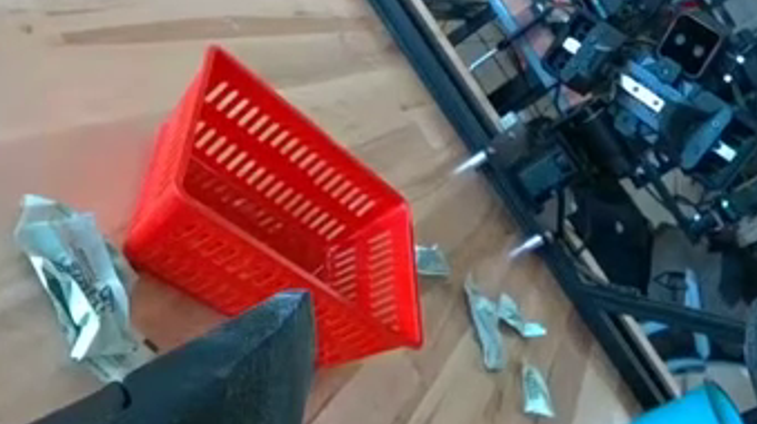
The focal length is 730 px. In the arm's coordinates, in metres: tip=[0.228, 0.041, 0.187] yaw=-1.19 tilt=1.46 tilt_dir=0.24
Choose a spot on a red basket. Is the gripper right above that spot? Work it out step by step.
Red basket: at (275, 208)
Where the gripper would land: below the image
Gap right in the image ≈ 0.030 m
Gap up in the image ≈ 0.274 m
Image right, in the arm's axes = (cos(yaw), sin(yaw)) = (cos(-1.19), sin(-1.19)) = (0.372, -0.928)
Image up, in the arm's axes = (-sin(yaw), cos(yaw)) = (0.928, 0.372)
Move = gap right · image right + gap up · image up = 0.030 · (0.372, -0.928) + 0.274 · (0.928, 0.372) = (0.265, 0.074) m
Goal = tip + move = (0.228, 0.041) + (0.265, 0.074) = (0.493, 0.115) m
Distance to move = √(0.265² + 0.074²) = 0.275 m
Lined up (within 0.02 m)? 0.275 ≥ 0.02, so no
